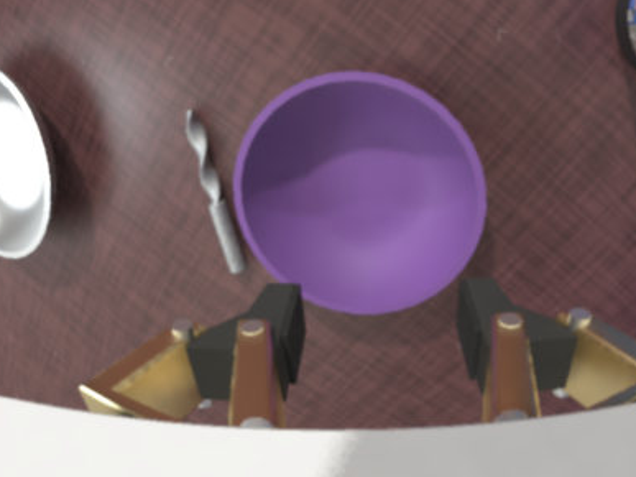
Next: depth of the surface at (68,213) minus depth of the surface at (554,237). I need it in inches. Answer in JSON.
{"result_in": 2.3}
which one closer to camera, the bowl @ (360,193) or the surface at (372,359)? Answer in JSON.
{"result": "bowl @ (360,193)"}
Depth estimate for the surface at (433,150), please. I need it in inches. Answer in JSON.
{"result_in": 6.7}
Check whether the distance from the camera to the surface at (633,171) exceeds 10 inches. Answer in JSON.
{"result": false}
